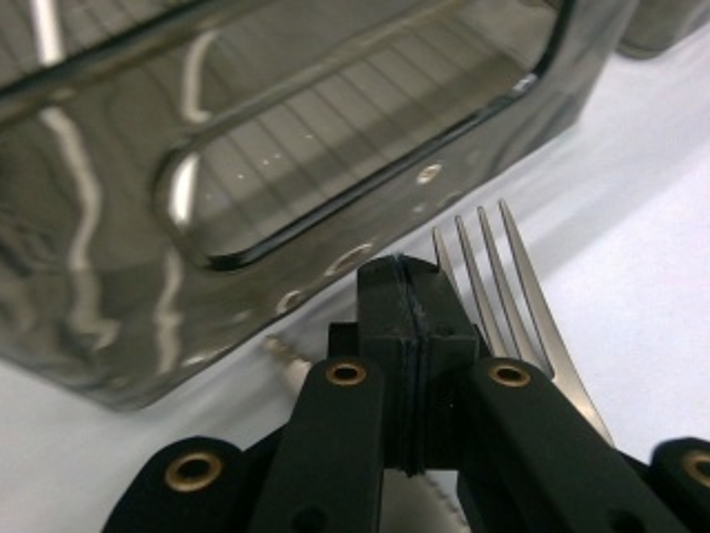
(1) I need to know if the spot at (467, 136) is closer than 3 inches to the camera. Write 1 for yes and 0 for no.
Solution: 0
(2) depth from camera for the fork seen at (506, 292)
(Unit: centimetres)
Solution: 12.1 centimetres
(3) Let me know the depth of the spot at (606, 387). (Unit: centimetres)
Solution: 10.9 centimetres
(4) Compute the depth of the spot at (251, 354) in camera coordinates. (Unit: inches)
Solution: 4.5 inches
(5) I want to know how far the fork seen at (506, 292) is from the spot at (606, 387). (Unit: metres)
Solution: 0.031 metres
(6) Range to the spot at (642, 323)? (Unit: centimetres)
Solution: 11.5 centimetres
